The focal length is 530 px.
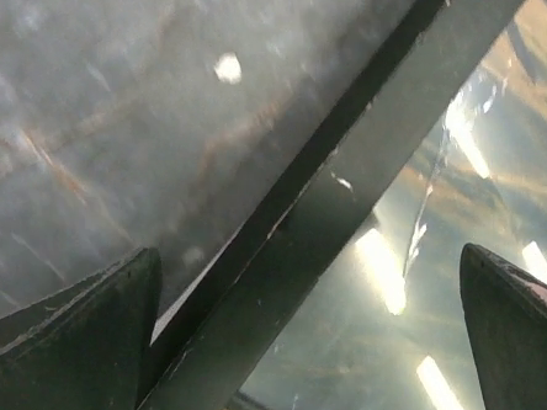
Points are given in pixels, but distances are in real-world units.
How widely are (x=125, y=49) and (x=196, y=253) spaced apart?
2.35 inches

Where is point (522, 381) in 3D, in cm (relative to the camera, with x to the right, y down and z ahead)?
(4.8, 3.4, 10.0)

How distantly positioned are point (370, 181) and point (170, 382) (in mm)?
83

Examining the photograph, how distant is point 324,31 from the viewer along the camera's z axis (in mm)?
157

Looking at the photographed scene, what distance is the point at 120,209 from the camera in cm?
14.9

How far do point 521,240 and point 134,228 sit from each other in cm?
14.4

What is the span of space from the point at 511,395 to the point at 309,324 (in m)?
0.084

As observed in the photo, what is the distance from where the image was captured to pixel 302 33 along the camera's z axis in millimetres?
155

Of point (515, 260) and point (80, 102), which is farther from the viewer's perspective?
point (515, 260)

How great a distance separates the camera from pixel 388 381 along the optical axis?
0.646 ft

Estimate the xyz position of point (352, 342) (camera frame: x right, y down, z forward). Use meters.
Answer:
(0.028, 0.049, 0.189)

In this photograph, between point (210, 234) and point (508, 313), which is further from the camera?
point (210, 234)

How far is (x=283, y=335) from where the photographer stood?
0.590 ft

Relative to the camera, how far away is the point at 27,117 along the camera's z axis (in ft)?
0.451

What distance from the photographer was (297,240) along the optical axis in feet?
0.521

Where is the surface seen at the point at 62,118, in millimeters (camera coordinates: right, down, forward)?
(-54, -22, 140)

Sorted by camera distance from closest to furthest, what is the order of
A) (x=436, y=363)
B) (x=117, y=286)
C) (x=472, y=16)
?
(x=117, y=286) < (x=472, y=16) < (x=436, y=363)

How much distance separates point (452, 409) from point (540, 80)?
13.1 centimetres

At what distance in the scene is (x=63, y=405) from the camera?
3.74 inches

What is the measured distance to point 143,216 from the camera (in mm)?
152

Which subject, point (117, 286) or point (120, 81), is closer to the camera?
point (117, 286)

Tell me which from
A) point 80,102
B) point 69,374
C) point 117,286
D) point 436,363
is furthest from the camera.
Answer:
point 436,363
